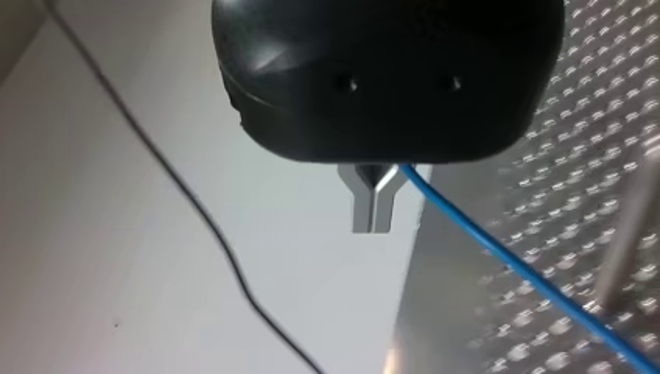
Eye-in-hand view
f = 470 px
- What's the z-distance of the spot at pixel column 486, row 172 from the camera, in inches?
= 12.9
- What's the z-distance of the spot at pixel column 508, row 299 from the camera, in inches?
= 11.1
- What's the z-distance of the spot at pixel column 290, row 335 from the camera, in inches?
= 12.7
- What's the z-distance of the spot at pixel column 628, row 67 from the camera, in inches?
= 13.1
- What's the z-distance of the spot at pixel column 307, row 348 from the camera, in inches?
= 12.3
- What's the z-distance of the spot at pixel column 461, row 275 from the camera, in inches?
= 11.8
